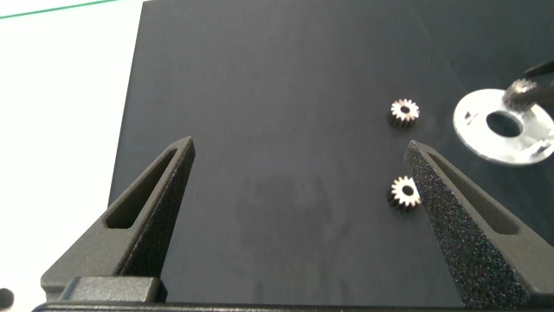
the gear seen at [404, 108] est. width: 4.3 cm
